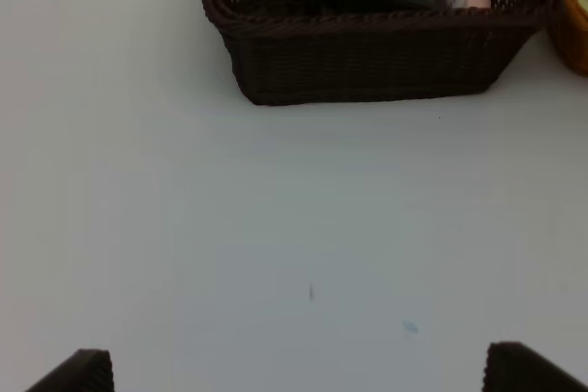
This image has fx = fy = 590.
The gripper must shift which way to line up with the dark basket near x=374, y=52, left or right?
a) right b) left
a)
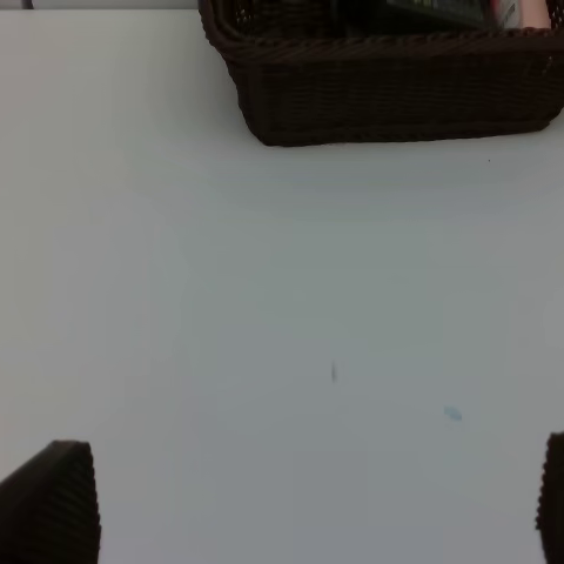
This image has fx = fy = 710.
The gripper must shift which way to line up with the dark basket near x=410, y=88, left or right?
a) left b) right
b)
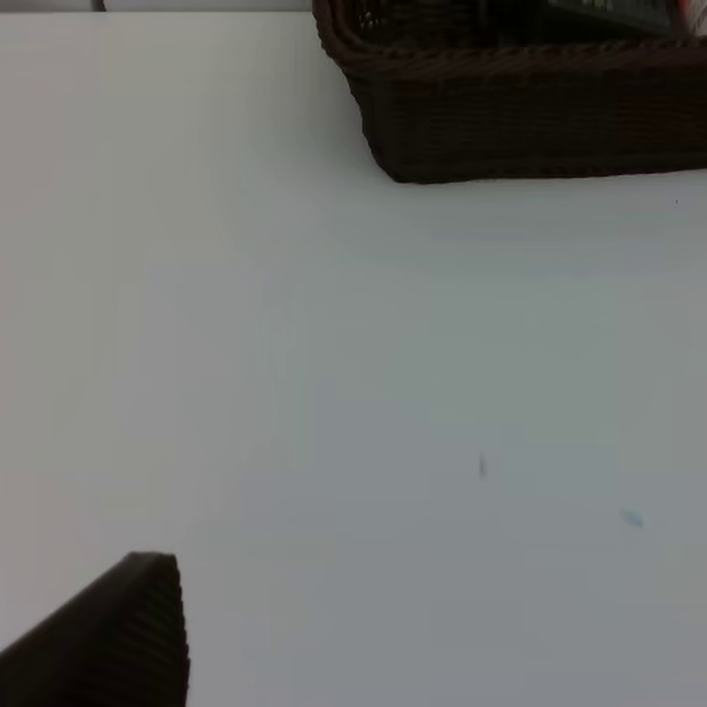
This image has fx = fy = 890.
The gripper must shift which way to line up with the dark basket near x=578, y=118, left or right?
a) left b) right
b)
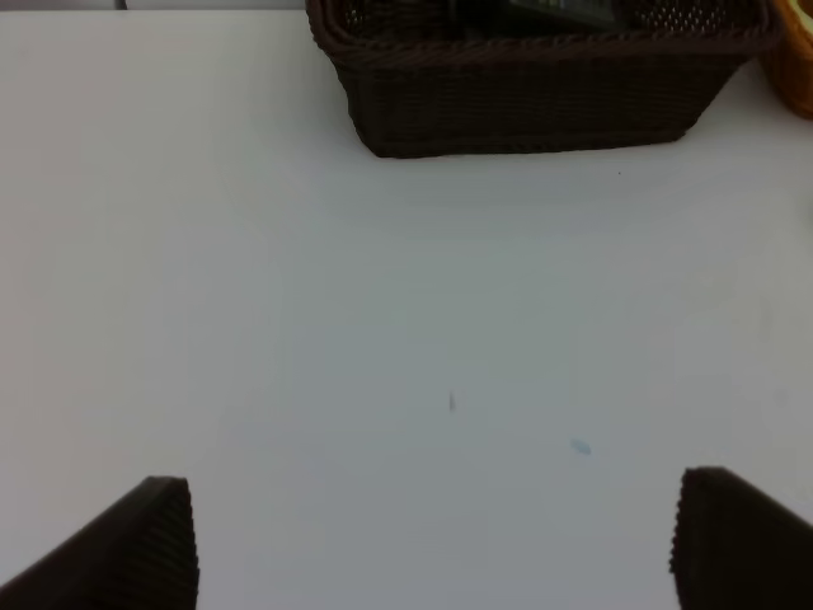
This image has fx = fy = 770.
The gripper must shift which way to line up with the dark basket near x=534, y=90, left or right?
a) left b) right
b)
